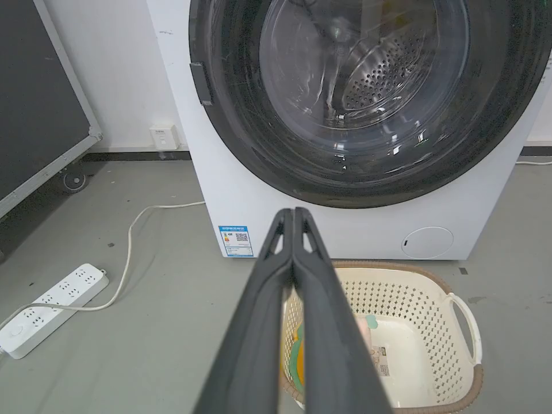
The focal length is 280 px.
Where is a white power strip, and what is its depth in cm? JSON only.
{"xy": [38, 321], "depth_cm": 60.7}
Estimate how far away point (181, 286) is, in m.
0.695
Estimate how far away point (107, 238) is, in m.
0.848
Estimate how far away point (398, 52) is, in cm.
43.1
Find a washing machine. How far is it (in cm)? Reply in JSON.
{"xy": [357, 102], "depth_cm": 48.2}
